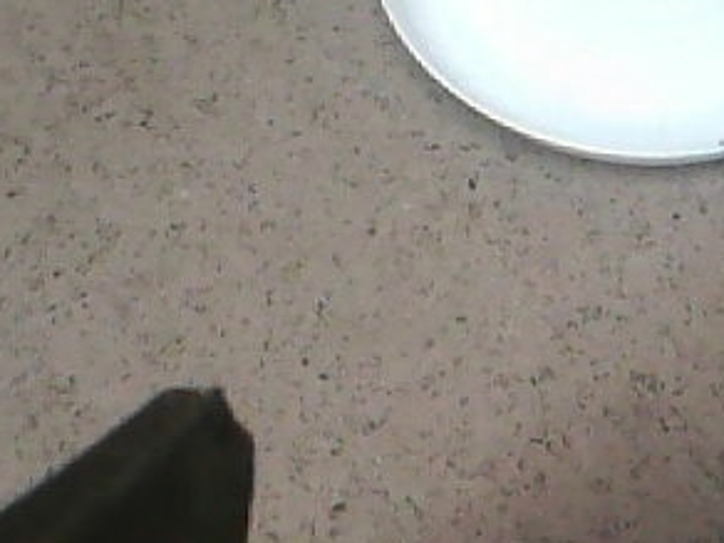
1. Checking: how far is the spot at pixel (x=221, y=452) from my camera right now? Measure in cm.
about 11.4 centimetres
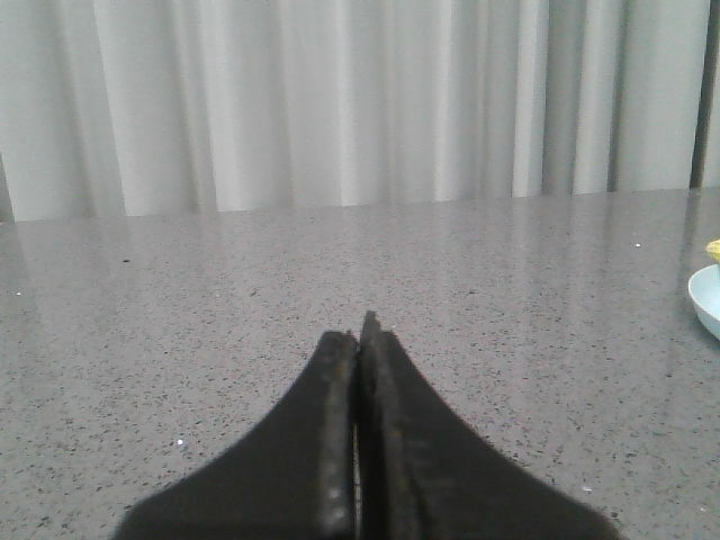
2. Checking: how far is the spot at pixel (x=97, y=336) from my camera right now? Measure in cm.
about 40.6 centimetres
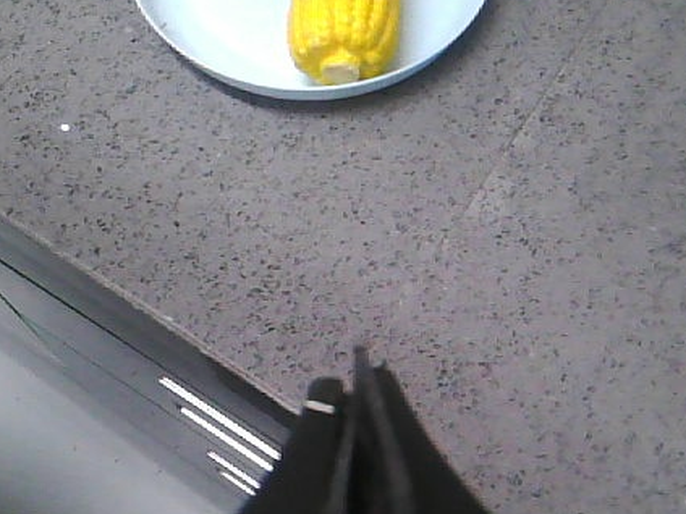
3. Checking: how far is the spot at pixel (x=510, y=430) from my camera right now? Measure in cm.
about 30.9 centimetres
